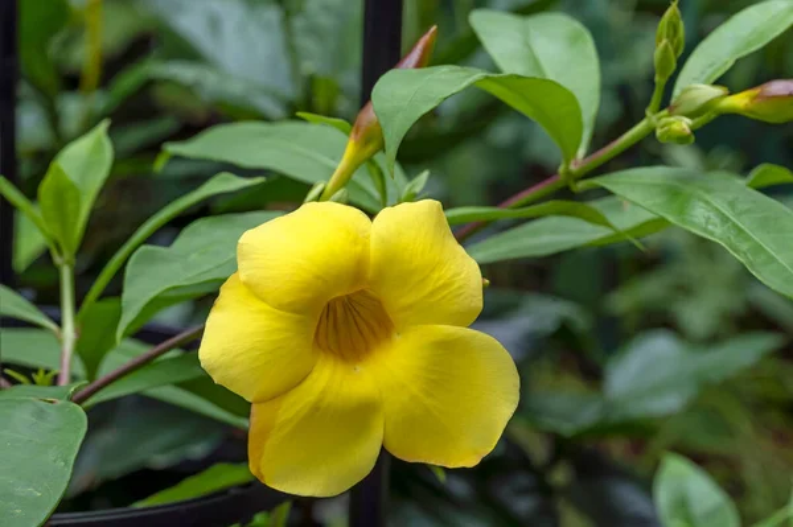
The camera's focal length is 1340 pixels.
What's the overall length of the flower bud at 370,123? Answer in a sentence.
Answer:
It's about 1.9 inches long.
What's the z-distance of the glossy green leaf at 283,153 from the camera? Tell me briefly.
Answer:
Depth: 15.1 inches.
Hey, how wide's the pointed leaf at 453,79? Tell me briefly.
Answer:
About 1.1 inches, judging by the image.
